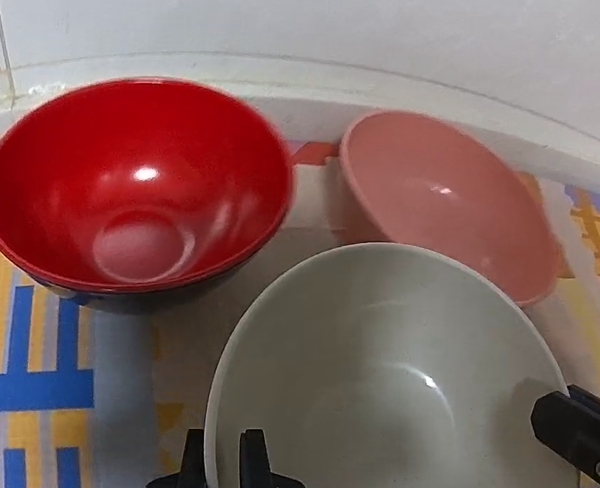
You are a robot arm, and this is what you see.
Input: Seen from the camera, which is farther off, the spot at pixel column 442, row 13 or the spot at pixel column 414, row 336? Tell me briefly.
Output: The spot at pixel column 442, row 13, by depth.
Input: Is the spot at pixel column 412, row 465 farther from the camera than the spot at pixel column 413, row 154, or is it the other way around? Answer in a sentence.
Output: My answer is the spot at pixel column 413, row 154.
Input: Need depth of the spot at pixel column 293, row 436 from the camera. Tell me briefly.
Output: 0.141 meters, roughly.
Input: If you measured straight from the spot at pixel column 413, row 154 to the spot at pixel column 224, row 75 with a ruler, what would you get? Answer in a sentence.
Output: The distance is about 0.116 meters.
Input: Find the distance between the spot at pixel column 212, row 3 and the spot at pixel column 442, row 13. Tell me briefly.
Output: Around 0.136 meters.
Input: For this image, determine the depth of the spot at pixel column 224, row 75. Tell me briefly.
Output: Looks like 0.235 meters.
Input: How far is the spot at pixel column 412, row 465 to the spot at pixel column 293, row 436? Tell me briefly.
Output: Somewhere around 0.052 meters.
Input: depth of the spot at pixel column 212, row 3
Tell me briefly.
Output: Estimated at 0.200 meters.
